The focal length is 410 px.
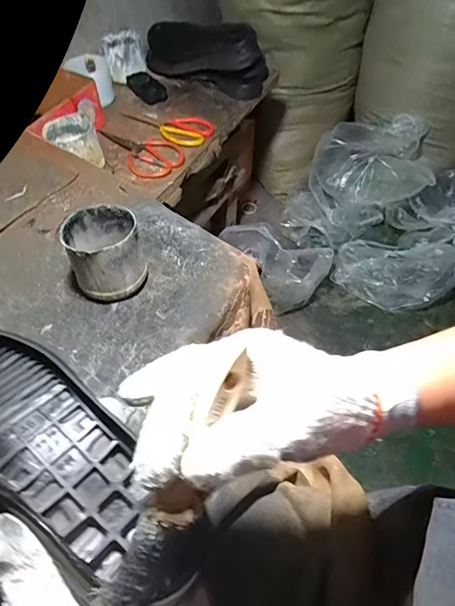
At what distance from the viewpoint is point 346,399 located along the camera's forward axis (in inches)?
8.87

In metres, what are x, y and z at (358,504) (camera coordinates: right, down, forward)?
(0.127, 0.196, 0.394)

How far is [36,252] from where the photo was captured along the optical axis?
22.84 inches

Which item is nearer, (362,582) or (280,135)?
(362,582)

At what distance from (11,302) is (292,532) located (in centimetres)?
42.9

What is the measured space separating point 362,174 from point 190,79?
0.615 metres

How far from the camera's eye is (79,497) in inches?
9.89

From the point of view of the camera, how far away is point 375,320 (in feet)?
3.861

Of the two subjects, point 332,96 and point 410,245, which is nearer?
point 410,245

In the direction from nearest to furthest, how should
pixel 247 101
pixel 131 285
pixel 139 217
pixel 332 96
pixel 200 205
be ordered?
pixel 131 285 < pixel 139 217 < pixel 247 101 < pixel 200 205 < pixel 332 96

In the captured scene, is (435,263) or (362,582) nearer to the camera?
(362,582)

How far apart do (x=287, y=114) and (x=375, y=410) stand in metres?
1.379

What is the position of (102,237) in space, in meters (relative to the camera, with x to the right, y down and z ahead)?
(-0.168, -0.088, 0.547)

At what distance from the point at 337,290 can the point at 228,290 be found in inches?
31.53

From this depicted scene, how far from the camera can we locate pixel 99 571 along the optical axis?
0.758ft

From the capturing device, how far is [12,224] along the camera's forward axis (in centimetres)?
61.6

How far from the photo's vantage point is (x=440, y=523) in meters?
0.276

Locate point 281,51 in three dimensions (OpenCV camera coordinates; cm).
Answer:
(16.7, -77.3, 124.6)

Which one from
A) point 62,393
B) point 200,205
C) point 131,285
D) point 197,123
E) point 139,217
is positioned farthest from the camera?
point 200,205

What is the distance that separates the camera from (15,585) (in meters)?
0.212

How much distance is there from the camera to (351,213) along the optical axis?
54.16 inches

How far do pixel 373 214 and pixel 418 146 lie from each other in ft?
0.809

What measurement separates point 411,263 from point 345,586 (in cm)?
98.1
